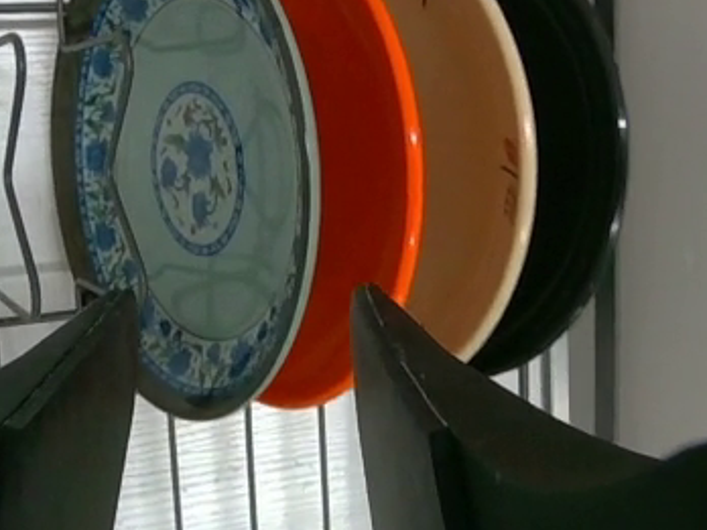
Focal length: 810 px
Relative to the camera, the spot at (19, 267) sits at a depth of 29.5 centimetres.
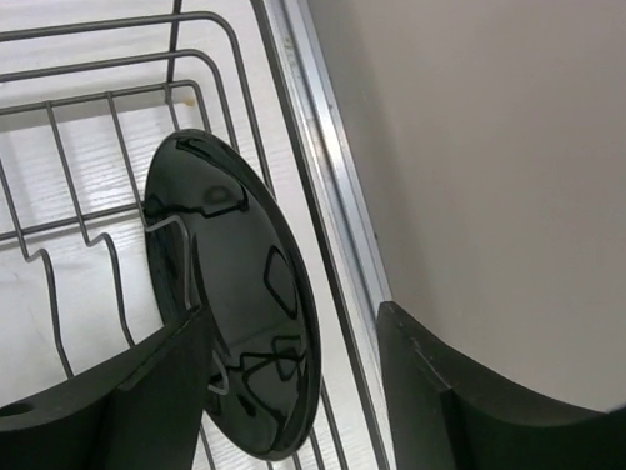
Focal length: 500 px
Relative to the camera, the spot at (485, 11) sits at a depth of 22.3 centimetres.
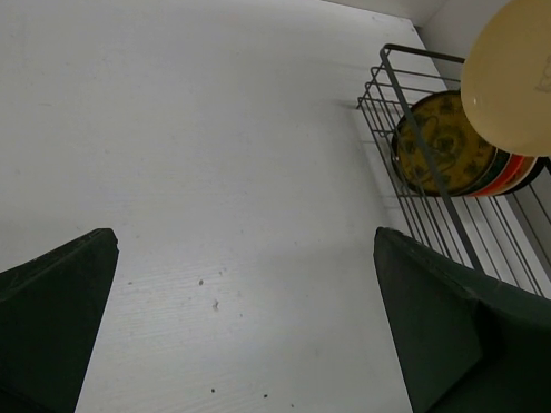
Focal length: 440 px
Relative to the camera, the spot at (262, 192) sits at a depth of 52.8 centimetres.
